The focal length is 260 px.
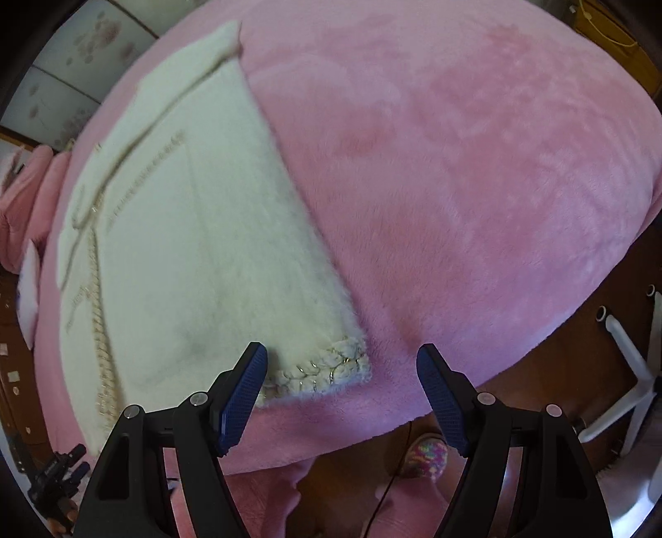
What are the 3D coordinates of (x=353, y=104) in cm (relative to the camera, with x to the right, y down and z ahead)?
(1.2, -10.9, 13.3)

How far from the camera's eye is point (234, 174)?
0.460 ft

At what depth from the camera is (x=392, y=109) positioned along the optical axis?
128 millimetres

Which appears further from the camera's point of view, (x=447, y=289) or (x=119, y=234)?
(x=119, y=234)

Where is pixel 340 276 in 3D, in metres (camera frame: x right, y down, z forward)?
(0.003, -0.001, 0.121)

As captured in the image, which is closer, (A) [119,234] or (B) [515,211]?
(B) [515,211]

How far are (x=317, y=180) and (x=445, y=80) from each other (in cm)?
12.0

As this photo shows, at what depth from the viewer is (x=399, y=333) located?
114 millimetres

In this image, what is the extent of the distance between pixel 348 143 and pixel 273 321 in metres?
0.105

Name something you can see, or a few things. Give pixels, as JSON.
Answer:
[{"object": "dark wooden floor", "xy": [550, 373]}, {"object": "pale floral wall panel", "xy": [75, 54]}, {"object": "multicoloured slipper", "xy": [426, 453]}]

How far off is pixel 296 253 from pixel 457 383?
0.093 meters

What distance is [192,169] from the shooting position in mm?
149

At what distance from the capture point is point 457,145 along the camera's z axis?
0.387 ft

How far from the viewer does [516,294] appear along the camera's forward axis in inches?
4.10

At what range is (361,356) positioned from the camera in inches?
4.36

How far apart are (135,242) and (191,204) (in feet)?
0.217

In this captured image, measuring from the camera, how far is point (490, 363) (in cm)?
10.6
